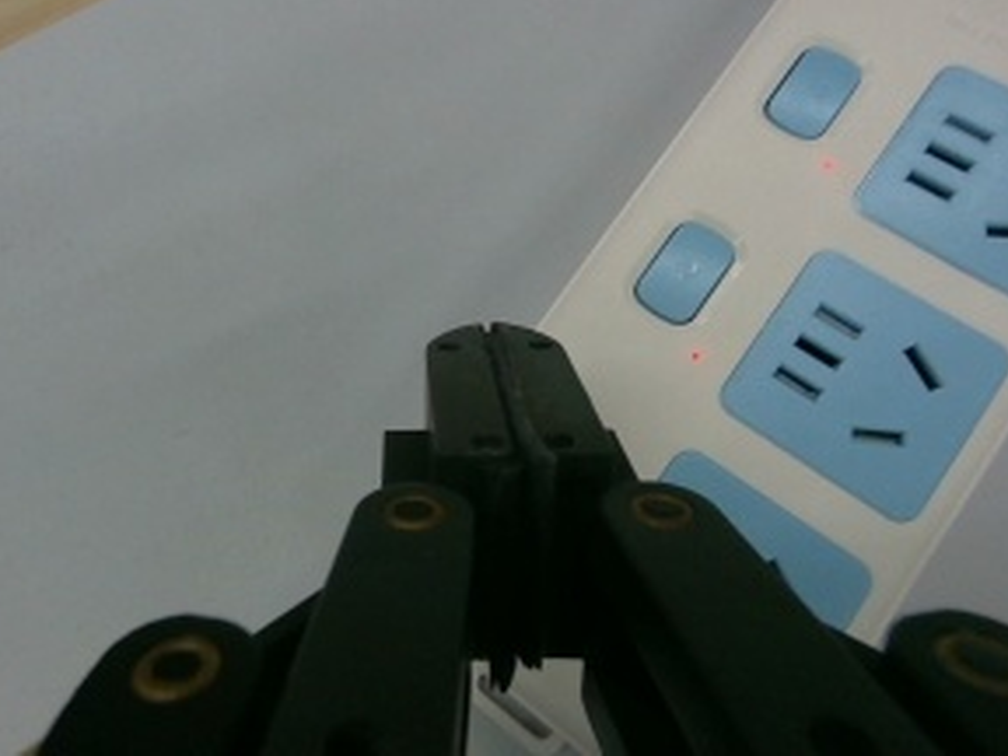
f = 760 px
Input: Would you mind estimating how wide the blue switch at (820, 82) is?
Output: 11 mm
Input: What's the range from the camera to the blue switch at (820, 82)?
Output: 137 mm
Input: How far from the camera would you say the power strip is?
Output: 126 mm
